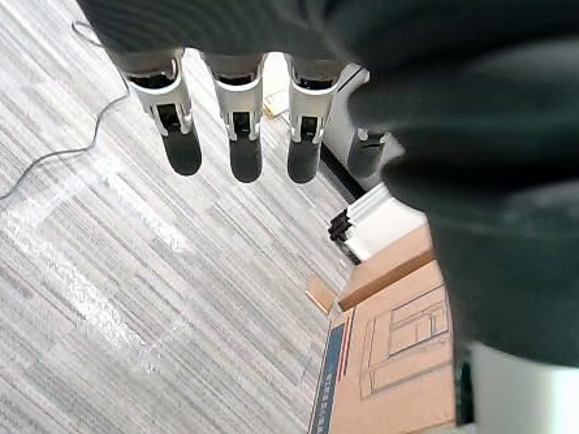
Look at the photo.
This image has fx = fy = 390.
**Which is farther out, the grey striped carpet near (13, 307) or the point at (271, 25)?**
The grey striped carpet near (13, 307).

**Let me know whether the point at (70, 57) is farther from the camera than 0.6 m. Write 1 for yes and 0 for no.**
1

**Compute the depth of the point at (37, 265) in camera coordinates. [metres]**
0.689 m.

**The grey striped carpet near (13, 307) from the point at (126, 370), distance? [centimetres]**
21.1 cm.

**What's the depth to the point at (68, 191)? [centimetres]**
82.4 cm.

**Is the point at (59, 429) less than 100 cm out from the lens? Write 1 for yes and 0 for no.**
1

